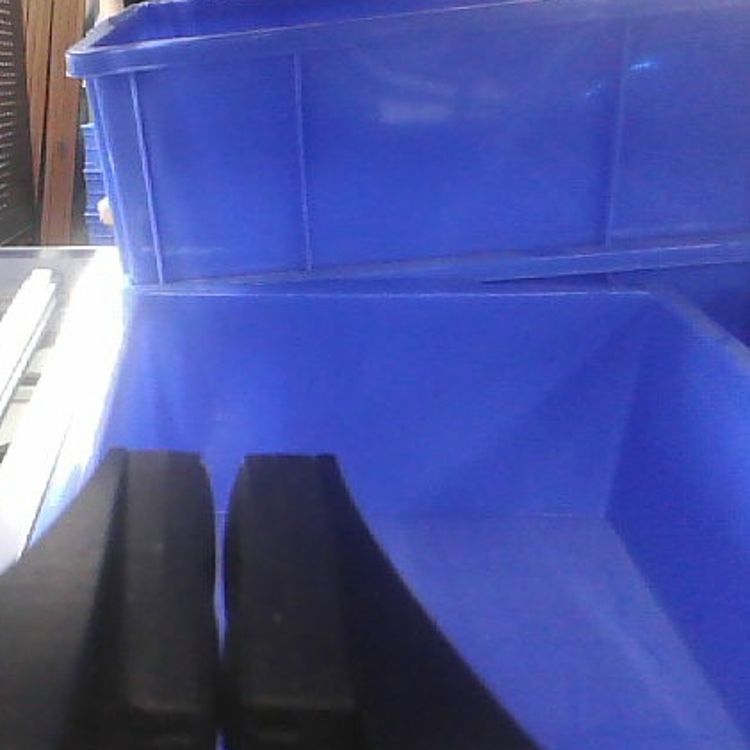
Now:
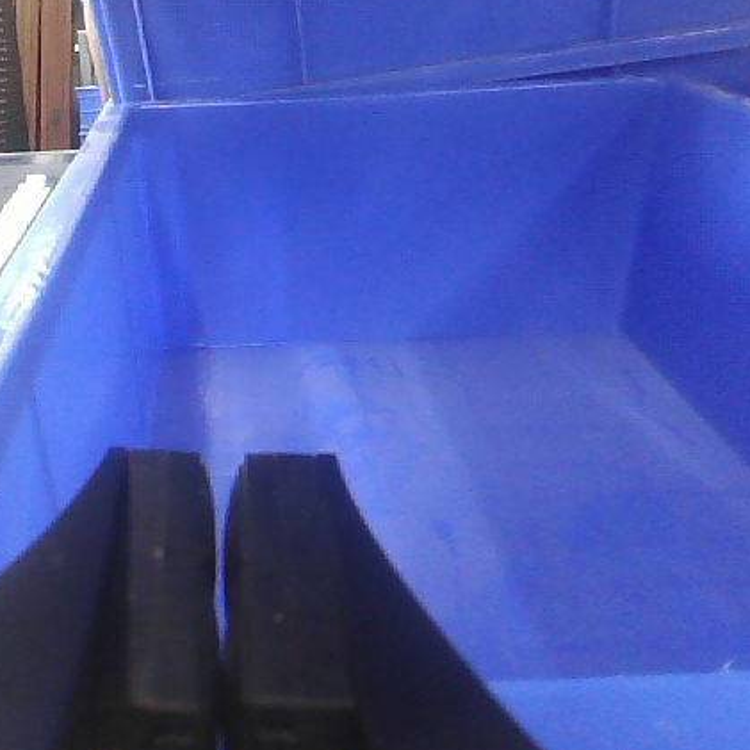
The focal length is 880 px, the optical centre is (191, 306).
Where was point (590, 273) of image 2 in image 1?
[577, 464]
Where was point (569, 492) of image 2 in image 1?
[545, 722]
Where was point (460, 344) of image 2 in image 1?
[449, 523]
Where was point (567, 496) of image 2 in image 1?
[543, 726]
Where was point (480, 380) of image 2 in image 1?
[466, 570]
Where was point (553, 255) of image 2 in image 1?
[541, 445]
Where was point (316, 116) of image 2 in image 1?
[318, 307]
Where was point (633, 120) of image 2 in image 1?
[623, 329]
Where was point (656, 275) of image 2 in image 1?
[639, 480]
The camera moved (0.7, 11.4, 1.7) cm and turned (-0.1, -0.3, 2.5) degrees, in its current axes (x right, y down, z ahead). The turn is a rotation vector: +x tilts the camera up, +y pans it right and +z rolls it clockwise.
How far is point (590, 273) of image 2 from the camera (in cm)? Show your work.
Match in image 1: (577, 464)
Lens distortion: small
Corrected for the turn = (577, 464) rotated by (0.1, 0.3, -2.5) degrees = (589, 446)
Parallax in y = 446 − 273 = 173 px
Pixels from centre = 446 − 306 = 140 px
Depth = (focal length × move down − pixels from centre × move ahead) ÷ parallax = (880 × 11.4 − 140 × 1.7) ÷ 173 = (10032 − 238) ÷ 173 = 9794 ÷ 173 = 56.6 cm
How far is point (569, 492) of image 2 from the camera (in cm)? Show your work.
Match in image 1: (545, 722)
Lens distortion: small
Corrected for the turn = (545, 722) rotated by (0.1, 0.3, -2.5) degrees = (568, 705)
Parallax in y = 705 − 492 = 213 px
Pixels from centre = 705 − 306 = 399 px
Depth = (focal length × move down − pixels from centre × move ahead) ÷ parallax = (880 × 11.4 − 399 × 1.7) ÷ 213 = (10032 − 678.3) ÷ 213 = 9353.7 ÷ 213 = 43.9 cm
